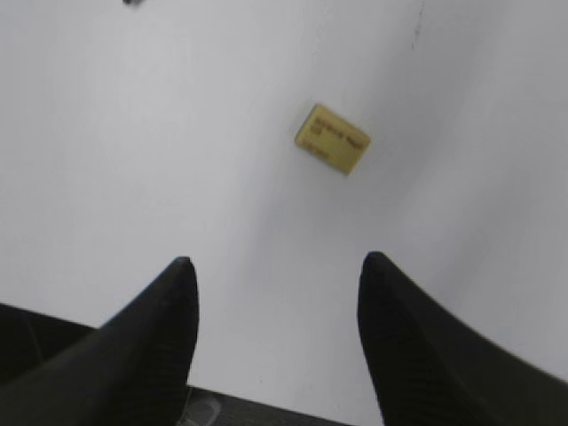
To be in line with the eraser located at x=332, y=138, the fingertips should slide 2.7 cm right.
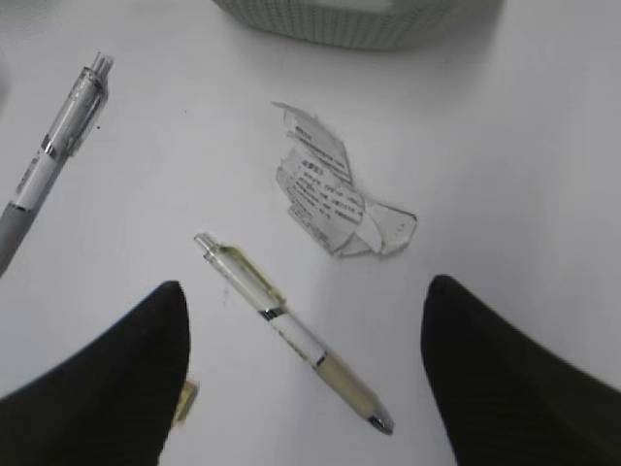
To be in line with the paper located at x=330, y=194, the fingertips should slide 1.3 cm right.
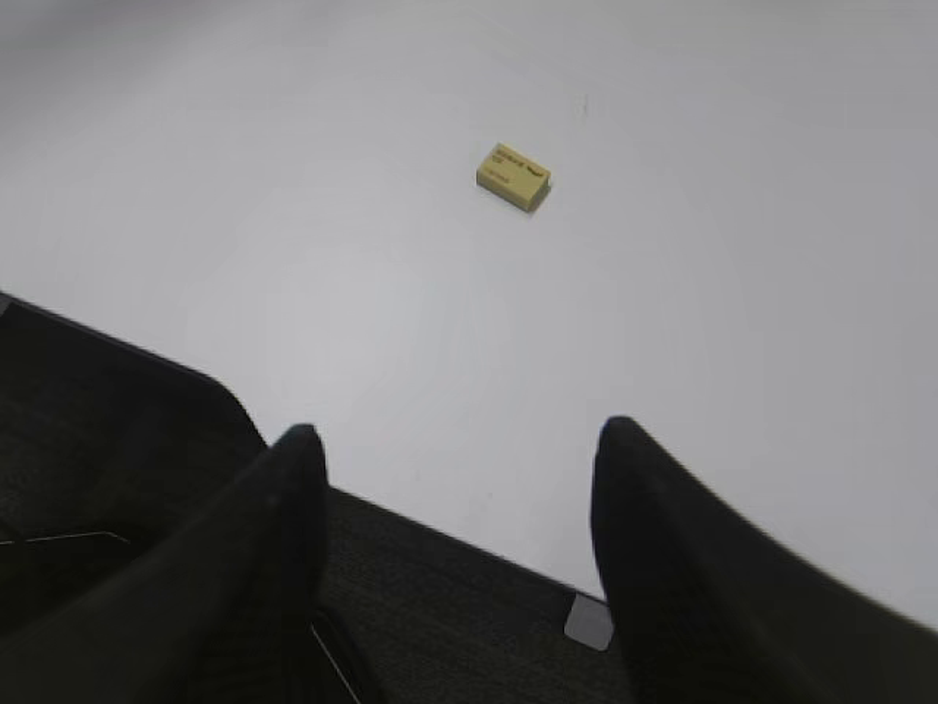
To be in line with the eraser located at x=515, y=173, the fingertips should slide 3.0 cm right.
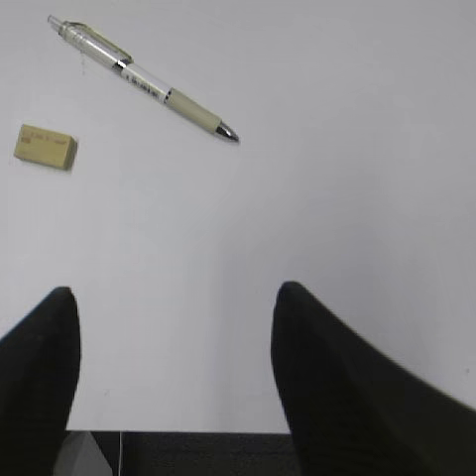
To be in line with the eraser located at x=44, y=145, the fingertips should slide 8.1 cm left.
